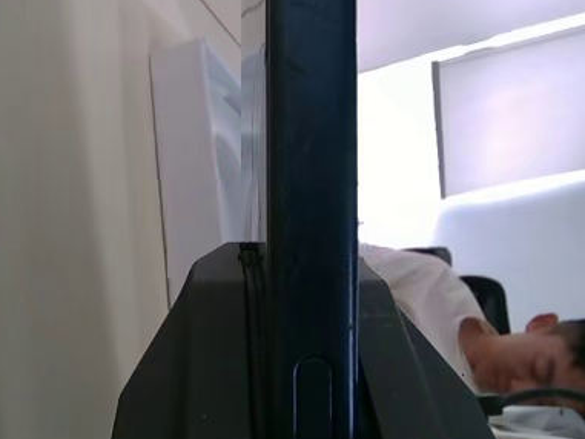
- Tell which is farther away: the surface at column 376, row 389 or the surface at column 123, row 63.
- the surface at column 123, row 63
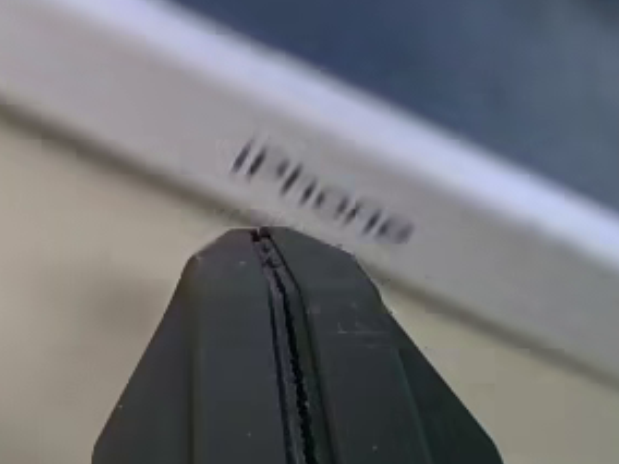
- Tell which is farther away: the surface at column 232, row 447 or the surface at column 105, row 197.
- the surface at column 105, row 197
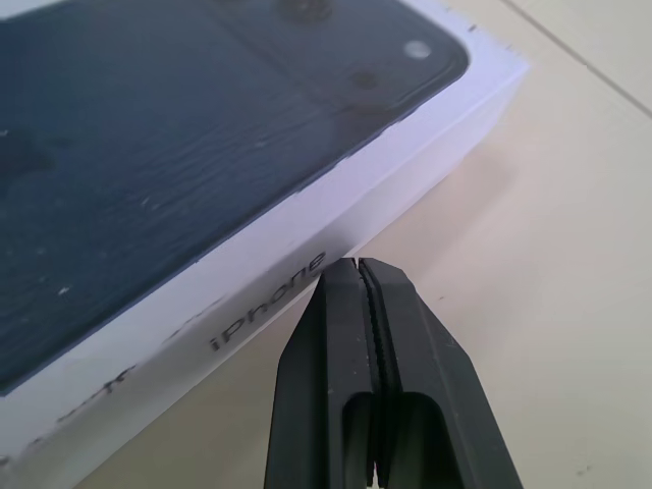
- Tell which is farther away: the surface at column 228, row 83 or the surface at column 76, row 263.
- the surface at column 228, row 83
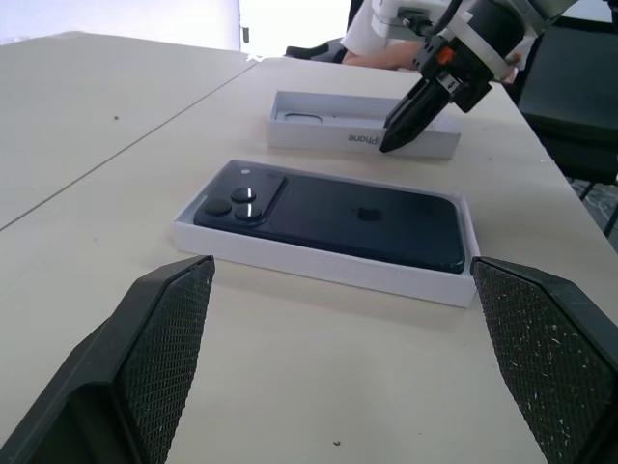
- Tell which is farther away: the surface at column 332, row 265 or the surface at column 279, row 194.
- the surface at column 279, row 194
